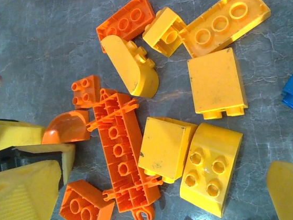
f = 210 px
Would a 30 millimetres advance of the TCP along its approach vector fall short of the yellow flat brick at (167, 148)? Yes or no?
yes

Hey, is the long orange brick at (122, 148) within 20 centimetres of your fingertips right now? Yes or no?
yes

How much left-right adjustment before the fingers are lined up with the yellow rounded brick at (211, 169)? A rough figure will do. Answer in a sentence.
The sideways correction needed to align the end effector with the yellow rounded brick at (211, 169) is 3 centimetres right.

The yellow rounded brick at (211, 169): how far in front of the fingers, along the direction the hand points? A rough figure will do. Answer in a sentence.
Along the tool axis, the yellow rounded brick at (211, 169) sits beyond the tool tip by 4 centimetres.

